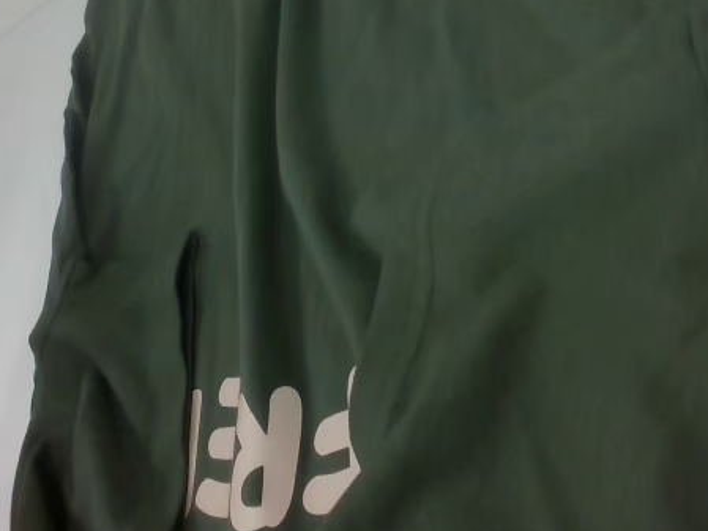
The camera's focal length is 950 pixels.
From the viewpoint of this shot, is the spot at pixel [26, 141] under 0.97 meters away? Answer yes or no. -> yes
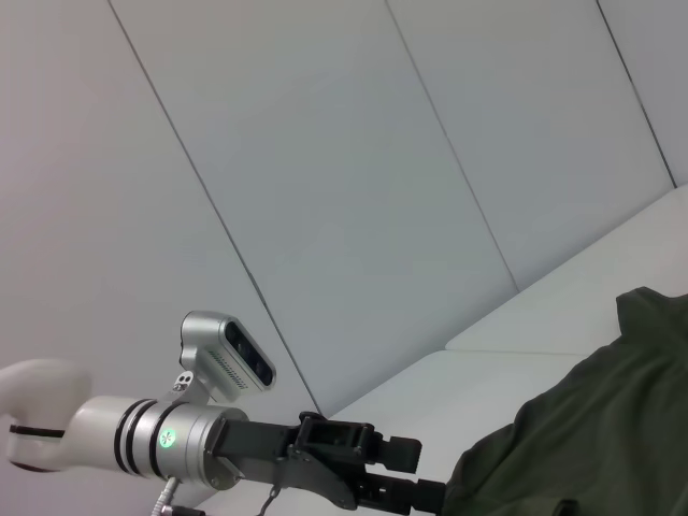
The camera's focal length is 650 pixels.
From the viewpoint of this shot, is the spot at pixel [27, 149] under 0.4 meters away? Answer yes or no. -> no
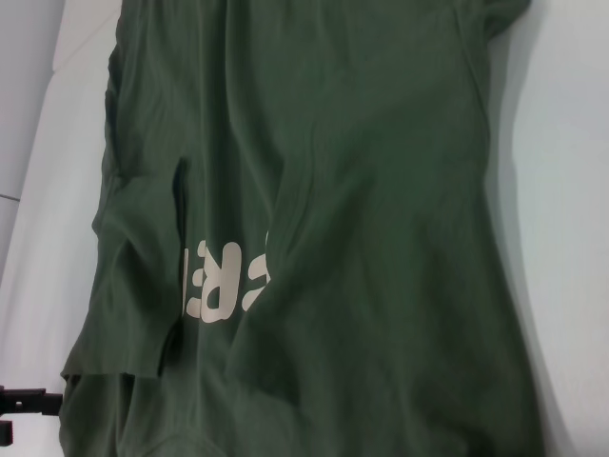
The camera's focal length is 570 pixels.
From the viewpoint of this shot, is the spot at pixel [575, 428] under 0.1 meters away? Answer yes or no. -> no
